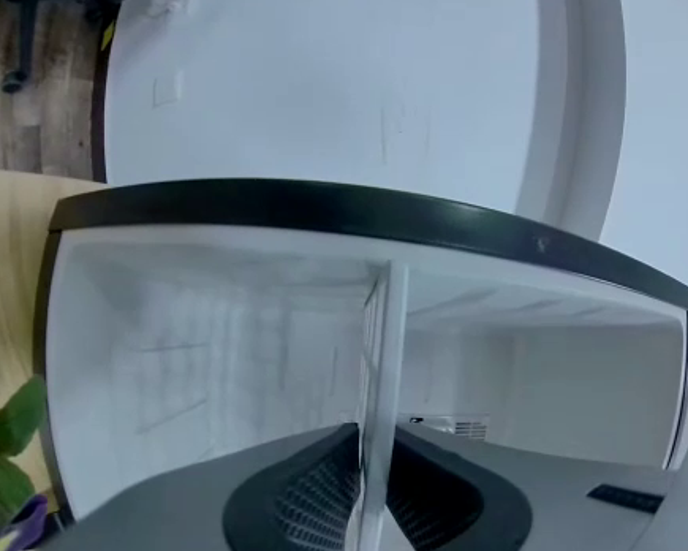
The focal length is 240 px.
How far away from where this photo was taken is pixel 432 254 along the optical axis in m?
0.08

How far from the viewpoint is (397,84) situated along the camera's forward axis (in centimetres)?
46.4

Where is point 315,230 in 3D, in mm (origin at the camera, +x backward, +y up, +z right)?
(-85, 16, -10)

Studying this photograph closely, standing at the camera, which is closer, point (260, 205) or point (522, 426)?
point (260, 205)

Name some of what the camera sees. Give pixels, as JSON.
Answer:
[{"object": "shelf", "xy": [380, 382]}]

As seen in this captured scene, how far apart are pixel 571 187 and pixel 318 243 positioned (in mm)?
731

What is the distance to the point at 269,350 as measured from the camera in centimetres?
27.1

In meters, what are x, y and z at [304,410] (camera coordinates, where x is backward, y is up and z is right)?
(-0.256, -0.160, -0.050)

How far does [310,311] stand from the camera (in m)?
0.28

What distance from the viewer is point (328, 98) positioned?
492mm

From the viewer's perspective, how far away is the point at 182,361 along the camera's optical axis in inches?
7.14

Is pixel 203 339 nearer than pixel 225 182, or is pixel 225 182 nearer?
pixel 225 182

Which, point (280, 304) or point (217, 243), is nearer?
point (217, 243)

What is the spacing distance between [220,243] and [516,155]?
66.8 cm

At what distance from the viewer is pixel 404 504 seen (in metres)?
0.07

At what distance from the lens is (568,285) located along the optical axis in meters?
0.08

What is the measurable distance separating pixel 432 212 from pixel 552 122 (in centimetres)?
70.0

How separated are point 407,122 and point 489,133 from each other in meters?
0.20
